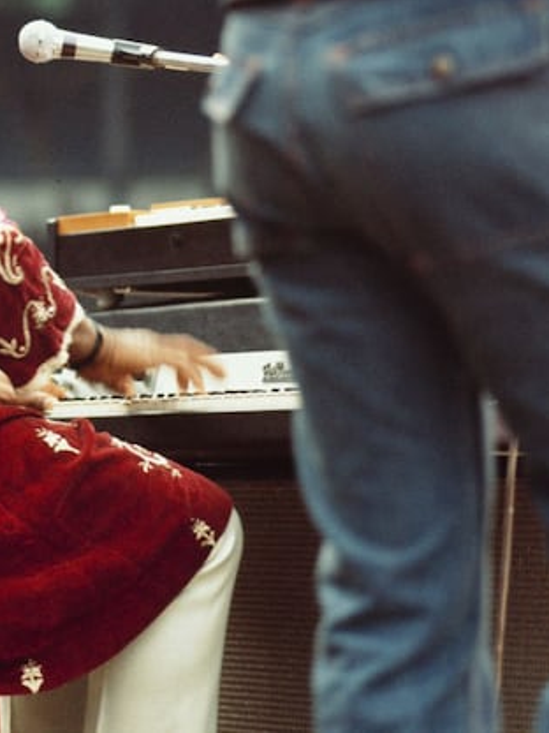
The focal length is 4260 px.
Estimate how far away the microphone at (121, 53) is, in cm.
619.5
